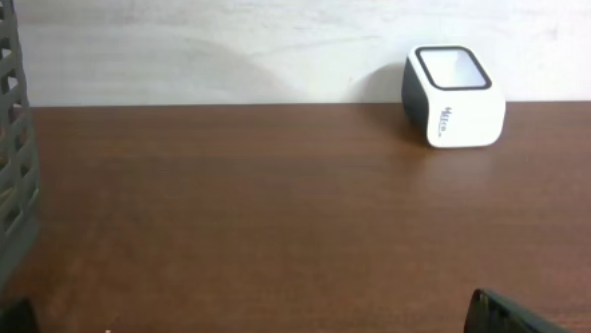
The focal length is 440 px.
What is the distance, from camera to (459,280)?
0.342 m

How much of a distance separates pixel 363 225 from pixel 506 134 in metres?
0.279

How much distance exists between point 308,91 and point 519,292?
1.262ft

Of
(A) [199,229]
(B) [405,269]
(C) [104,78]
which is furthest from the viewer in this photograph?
(C) [104,78]

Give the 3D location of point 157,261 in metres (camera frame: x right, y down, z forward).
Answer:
(-0.112, 0.077, 0.342)

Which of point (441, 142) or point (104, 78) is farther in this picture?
point (104, 78)

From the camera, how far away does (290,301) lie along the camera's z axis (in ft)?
1.034

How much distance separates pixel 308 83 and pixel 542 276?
37.9 centimetres

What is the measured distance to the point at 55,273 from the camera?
1.063 feet

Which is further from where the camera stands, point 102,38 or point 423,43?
point 423,43

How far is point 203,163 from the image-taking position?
1.560 ft

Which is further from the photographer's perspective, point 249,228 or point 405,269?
point 249,228

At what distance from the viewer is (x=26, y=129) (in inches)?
12.38

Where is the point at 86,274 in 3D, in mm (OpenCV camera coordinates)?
(-163, 85, 325)

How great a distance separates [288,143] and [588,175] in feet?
1.058

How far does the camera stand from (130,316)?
295 mm

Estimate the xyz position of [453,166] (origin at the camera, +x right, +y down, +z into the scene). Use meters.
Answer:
(0.171, 0.000, 0.490)

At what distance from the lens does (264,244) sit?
1.202 feet

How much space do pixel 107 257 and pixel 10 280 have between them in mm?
73

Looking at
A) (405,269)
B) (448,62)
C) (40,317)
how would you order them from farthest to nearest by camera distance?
(448,62) → (405,269) → (40,317)

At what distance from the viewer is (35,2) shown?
0.534m

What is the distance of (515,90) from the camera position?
653mm

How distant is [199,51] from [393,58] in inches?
10.55
